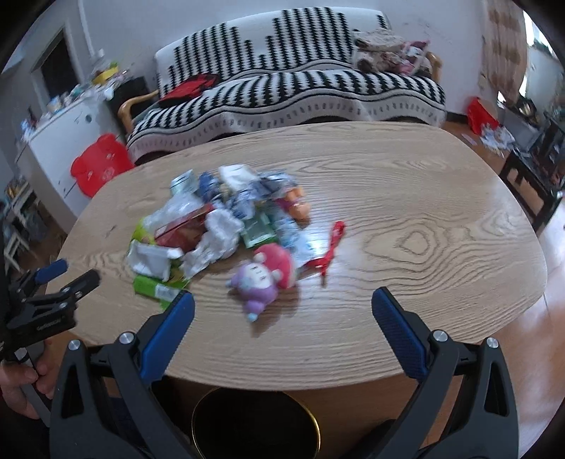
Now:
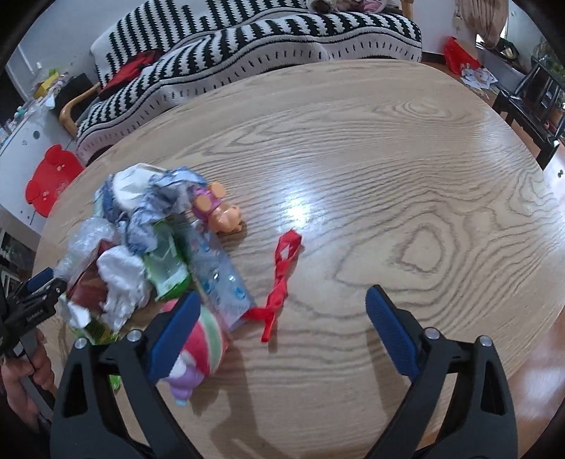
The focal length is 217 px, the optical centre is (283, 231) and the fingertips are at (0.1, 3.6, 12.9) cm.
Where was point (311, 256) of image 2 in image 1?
[349, 238]
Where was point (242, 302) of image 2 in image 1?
[311, 252]
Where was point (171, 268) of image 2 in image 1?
[255, 235]
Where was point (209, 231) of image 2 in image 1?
[289, 215]
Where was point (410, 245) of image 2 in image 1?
[408, 239]
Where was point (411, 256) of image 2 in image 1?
[408, 245]
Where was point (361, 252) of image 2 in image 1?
[378, 239]
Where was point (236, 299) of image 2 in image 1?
[308, 250]
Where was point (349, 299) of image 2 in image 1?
[371, 262]
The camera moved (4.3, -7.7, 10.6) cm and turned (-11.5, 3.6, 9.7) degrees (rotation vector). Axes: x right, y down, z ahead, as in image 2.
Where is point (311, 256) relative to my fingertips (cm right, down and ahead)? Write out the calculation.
In image 1: (349, 238)
Lens distortion: small
Corrected for the turn = (349, 238) rotated by (11.5, -3.6, -9.7) degrees = (332, 184)
Parallax in y = 184 - 256 = -72 px
Pixels from centre = 184 - 231 = -47 px
Depth = (focal length * move down - pixels from centre * move ahead) / parallax = (217 * (-7.7) - (-47) * 10.6) / (-72) = (-1670.9 - (-498.2)) / (-72) = -1172.7 / (-72) = 16.3 cm
Right of the camera = (x - centre x) * depth / focal length = (311 - 283) * 16.3 / 217 = 2.1 cm
Down from the camera = (y - centre y) * depth / focal length = (256 - 231) * 16.3 / 217 = 1.9 cm
Offset = (right, down, depth) - fingertips = (2.1, 1.9, 16.3) - (0.1, 3.6, 12.9) = (2.0, -1.7, 3.4) cm
Between the fingers? no
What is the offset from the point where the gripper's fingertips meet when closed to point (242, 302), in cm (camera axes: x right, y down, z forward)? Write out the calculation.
In image 1: (311, 252)
Lens distortion: small
Corrected for the turn = (311, 252) rotated by (11.5, -3.6, -9.7) degrees = (297, 205)
Parallax in y = 205 - 302 = -97 px
Pixels from centre = 205 - 231 = -26 px
Depth = (focal length * move down - pixels from centre * move ahead) / parallax = (217 * (-7.7) - (-26) * 10.6) / (-97) = (-1670.9 - (-275.6)) / (-97) = -1395.3 / (-97) = 14.4 cm
Right of the camera: about -2.8 cm
Down from the camera: about 4.9 cm
Offset = (right, down, depth) - fingertips = (-2.8, 4.9, 14.4) - (0.1, 3.6, 12.9) = (-2.9, 1.3, 1.5) cm
Between the fingers? maybe
